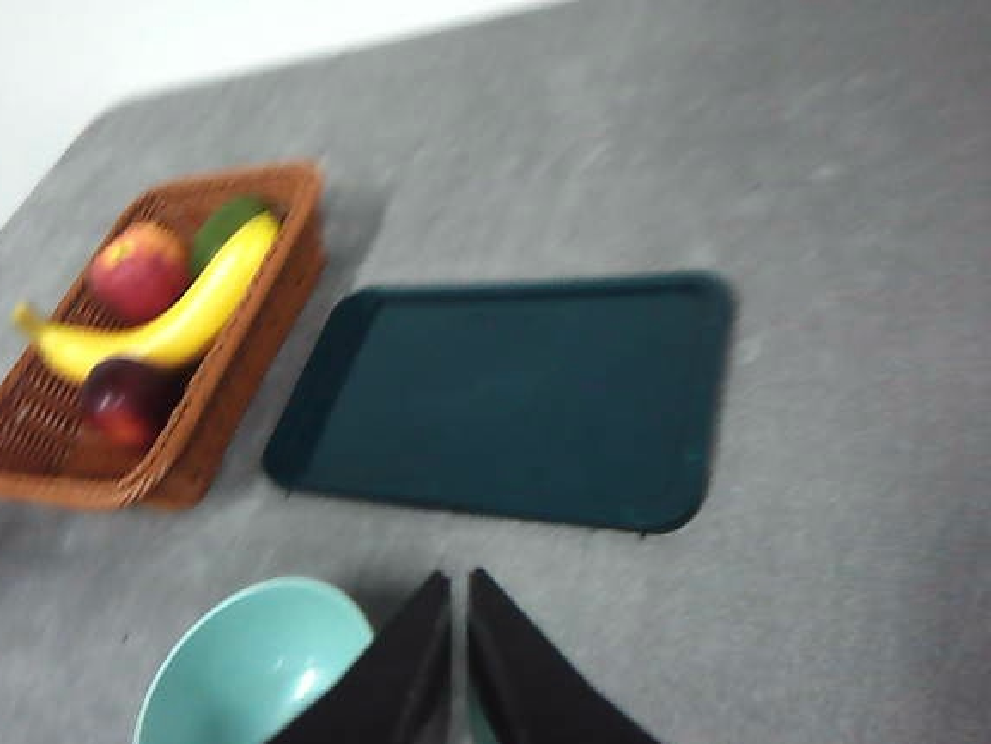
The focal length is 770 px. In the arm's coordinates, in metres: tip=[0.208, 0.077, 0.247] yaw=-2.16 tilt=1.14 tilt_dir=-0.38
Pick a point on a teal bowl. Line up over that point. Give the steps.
Teal bowl: pixel (227, 686)
Where the gripper would land: below the image
Error right in the image ≈ -0.208 m
Error up in the image ≈ 0.091 m
Image right, in the arm's axes = (cos(yaw), sin(yaw)) = (cos(-2.16), sin(-2.16)) = (-0.556, -0.831)
Image up, in the arm's axes = (-sin(yaw), cos(yaw)) = (0.831, -0.556)
Move = error right · image right + error up · image up = -0.208 · (-0.556, -0.831) + 0.091 · (0.831, -0.556) = (0.191, 0.122) m
Goal = tip + move = (0.208, 0.077) + (0.191, 0.122) = (0.399, 0.199) m
Distance to move = √(0.191² + 0.122²) = 0.227 m
Lined up already (within 0.02 m)? 0.227 ≥ 0.02, so no
